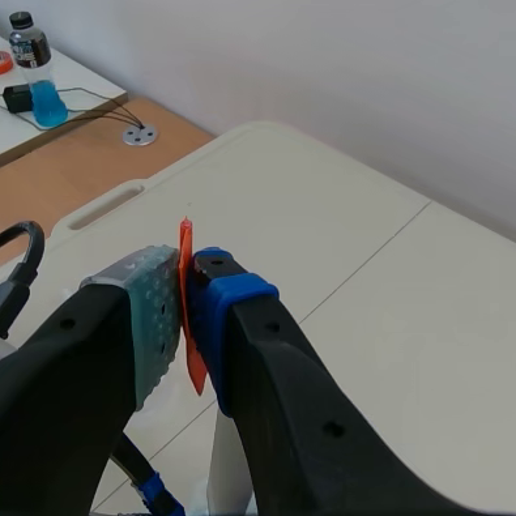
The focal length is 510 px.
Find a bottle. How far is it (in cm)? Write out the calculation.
Location: (32, 48)
Opposite edges: (17, 11), (56, 124)
Apparent size = √((56 - 17)² + (124 - 11)²) = 120 px
True size ≈ 22.3 cm
Distance = focal length · true size / apparent size = 510 · 22.3 / 120 = 94.8 cm
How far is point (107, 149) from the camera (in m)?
1.031
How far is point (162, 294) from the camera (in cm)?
11.8
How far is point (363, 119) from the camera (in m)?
0.753
